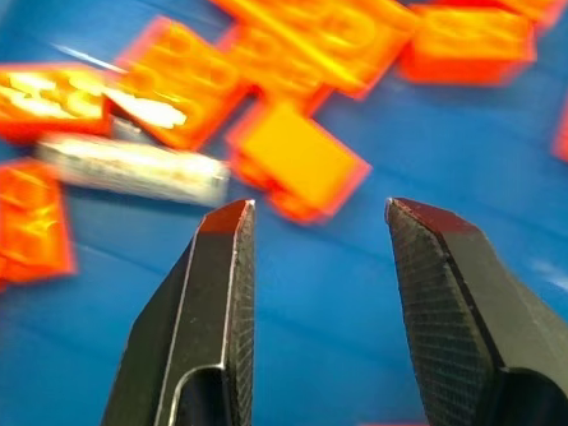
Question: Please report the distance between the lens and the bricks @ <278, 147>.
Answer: 14.2 cm

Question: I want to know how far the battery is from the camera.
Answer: 13.8 cm

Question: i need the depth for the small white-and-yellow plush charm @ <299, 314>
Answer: I can't see the small white-and-yellow plush charm here.

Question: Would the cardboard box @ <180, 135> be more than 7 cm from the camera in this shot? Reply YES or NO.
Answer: I can't answer that: there isn't a cardboard box in the photo.

